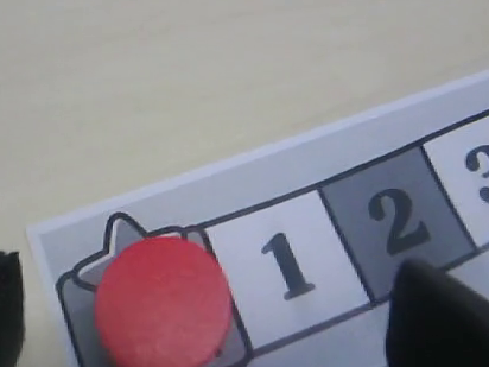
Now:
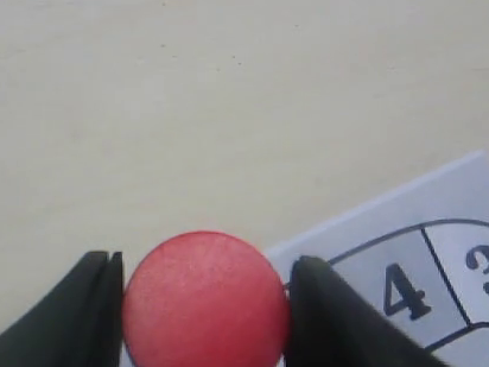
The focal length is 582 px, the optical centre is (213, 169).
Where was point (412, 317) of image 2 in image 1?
out of view
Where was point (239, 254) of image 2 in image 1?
moved
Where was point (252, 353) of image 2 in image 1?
moved
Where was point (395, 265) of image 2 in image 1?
out of view
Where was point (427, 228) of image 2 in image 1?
out of view
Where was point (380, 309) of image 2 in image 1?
out of view
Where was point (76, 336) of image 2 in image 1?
on the gripper
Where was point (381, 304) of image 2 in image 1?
out of view
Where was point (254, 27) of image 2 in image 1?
out of view
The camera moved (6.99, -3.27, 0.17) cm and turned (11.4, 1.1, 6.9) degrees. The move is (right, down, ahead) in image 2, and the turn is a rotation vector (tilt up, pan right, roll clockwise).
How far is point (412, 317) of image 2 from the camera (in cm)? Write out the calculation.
Same point in image 1: out of view, so can't triangulate
Depth by eye ~ 23.7 cm
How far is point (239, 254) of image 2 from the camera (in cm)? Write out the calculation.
Same point in image 1: it moved, so can't triangulate
Depth by eye ~ 12.1 cm
